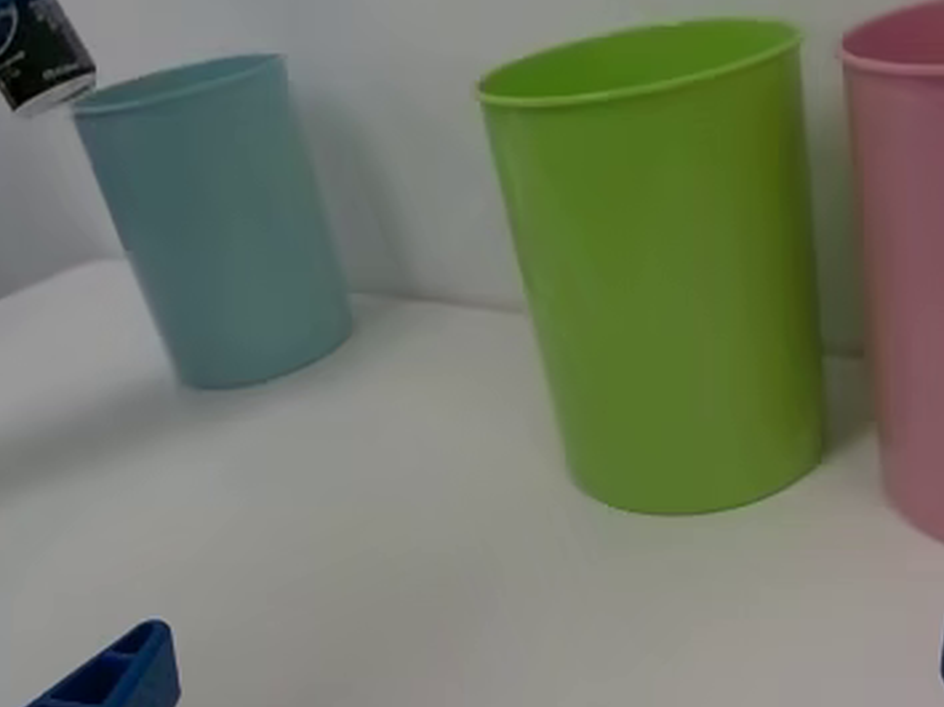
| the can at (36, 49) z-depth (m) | 0.525 |
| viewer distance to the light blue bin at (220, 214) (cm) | 70.5 |
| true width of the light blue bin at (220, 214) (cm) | 14.1 |
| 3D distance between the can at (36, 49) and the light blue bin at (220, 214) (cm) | 19.4 |
